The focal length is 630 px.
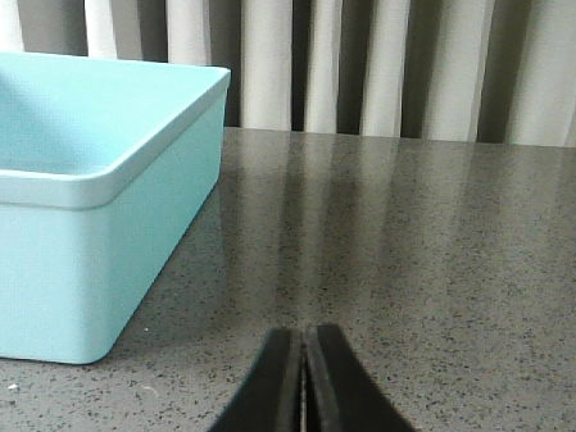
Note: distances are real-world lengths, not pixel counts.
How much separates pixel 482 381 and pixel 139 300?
199 mm

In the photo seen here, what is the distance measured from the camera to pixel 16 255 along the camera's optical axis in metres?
0.295

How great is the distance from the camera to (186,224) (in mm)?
486

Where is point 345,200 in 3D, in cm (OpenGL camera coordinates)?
(5.2, 1.4, -56.2)

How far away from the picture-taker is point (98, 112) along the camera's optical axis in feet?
1.916

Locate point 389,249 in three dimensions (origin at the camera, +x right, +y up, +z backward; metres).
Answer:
(0.076, -0.025, -0.471)

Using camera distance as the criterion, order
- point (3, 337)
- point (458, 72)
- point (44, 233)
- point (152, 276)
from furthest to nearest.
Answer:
1. point (458, 72)
2. point (152, 276)
3. point (3, 337)
4. point (44, 233)

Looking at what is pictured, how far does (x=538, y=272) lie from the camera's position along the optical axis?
0.440 m

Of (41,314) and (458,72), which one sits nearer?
(41,314)

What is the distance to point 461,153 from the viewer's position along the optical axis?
0.704m

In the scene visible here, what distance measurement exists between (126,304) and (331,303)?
12.4cm

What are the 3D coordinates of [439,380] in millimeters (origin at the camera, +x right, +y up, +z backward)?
(79, -85, -325)

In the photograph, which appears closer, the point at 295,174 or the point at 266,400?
the point at 266,400

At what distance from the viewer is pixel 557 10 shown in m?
0.699

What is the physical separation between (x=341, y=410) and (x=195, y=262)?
1.204 ft

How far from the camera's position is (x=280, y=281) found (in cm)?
42.0

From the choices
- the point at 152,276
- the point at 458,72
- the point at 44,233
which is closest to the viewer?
the point at 44,233

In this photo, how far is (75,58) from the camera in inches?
22.37

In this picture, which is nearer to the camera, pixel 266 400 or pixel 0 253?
pixel 266 400

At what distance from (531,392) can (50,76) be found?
47.5 centimetres

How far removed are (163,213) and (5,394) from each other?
142 millimetres

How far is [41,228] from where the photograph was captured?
0.288m

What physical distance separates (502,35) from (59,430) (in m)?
0.646
